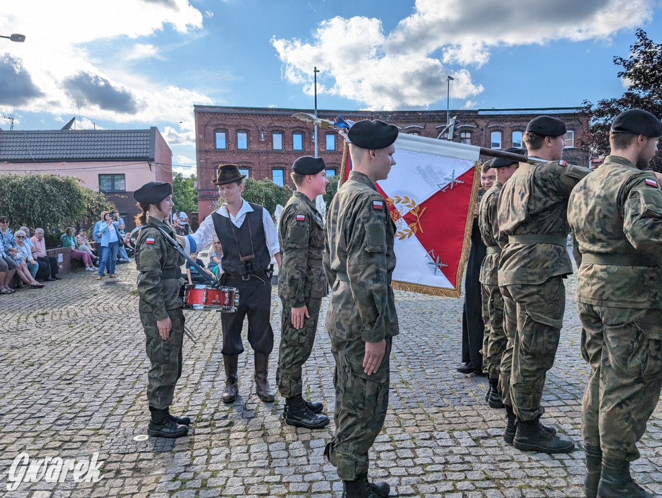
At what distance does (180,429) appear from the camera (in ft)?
12.9

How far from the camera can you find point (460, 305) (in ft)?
31.8

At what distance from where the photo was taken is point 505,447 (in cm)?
359

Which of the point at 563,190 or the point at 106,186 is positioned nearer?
the point at 563,190

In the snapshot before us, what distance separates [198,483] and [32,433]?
1.82 metres

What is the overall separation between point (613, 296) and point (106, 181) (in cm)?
4230

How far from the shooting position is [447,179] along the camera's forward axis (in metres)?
4.49

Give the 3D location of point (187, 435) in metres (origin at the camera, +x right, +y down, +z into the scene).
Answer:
(-1.15, 1.50, 3.96)

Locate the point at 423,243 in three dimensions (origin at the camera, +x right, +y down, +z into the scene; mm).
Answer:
(863, -54, 4613)

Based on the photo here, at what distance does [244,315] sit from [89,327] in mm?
4924

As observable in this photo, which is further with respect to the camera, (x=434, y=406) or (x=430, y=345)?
(x=430, y=345)

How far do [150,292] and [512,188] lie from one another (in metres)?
2.85

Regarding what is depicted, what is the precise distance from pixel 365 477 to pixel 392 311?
39.2 inches

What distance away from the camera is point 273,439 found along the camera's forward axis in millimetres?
3830

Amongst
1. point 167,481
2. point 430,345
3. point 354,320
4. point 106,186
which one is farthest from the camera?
point 106,186

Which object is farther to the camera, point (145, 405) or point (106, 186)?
point (106, 186)

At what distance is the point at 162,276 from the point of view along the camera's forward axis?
3.97 m

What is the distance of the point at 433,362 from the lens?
5770mm

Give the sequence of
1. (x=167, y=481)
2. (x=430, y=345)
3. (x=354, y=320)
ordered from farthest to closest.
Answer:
(x=430, y=345) → (x=167, y=481) → (x=354, y=320)

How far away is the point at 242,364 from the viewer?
5816 millimetres

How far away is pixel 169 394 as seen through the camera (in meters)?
3.98

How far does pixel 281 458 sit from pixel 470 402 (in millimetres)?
1884

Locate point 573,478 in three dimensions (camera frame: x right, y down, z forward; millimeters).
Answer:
(1535, 1459, 3123)
